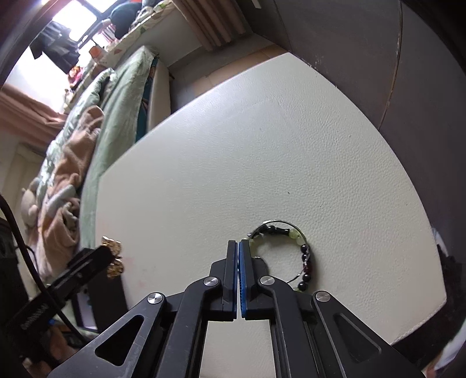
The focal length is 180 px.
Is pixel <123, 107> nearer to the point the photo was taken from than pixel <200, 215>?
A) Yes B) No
B

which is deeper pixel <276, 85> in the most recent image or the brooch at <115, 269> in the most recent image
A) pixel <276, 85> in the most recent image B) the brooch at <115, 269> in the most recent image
A

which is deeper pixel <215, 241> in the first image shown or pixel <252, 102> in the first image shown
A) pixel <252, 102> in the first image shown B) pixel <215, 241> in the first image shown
A

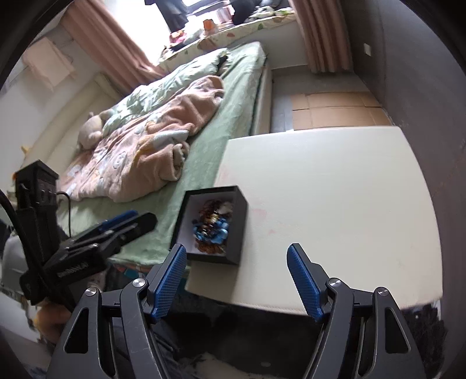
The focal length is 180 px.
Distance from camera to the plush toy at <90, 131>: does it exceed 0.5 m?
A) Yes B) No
A

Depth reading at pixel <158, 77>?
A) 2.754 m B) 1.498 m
B

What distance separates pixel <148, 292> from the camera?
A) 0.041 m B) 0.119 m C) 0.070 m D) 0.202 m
C

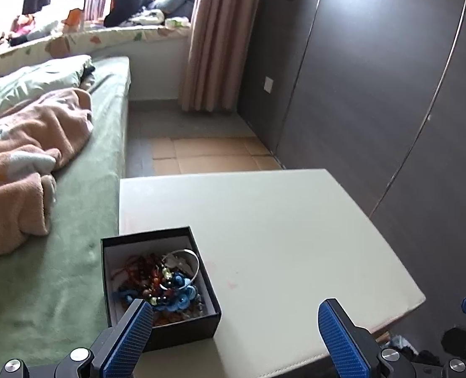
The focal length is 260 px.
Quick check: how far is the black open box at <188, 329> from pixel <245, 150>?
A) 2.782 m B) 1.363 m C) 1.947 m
B

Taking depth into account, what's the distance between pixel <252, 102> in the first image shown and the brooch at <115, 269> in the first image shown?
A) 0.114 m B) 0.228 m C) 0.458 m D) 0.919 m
B

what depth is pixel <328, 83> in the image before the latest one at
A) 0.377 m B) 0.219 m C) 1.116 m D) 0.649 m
C

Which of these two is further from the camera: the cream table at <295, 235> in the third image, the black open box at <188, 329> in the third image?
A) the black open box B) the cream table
B

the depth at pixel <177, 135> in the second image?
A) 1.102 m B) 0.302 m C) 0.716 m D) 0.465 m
D

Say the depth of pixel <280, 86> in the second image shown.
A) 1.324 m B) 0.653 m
A

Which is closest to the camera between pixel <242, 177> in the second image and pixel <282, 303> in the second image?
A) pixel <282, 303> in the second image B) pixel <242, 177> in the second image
A

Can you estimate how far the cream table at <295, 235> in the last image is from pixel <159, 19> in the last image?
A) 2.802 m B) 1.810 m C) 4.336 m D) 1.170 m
B

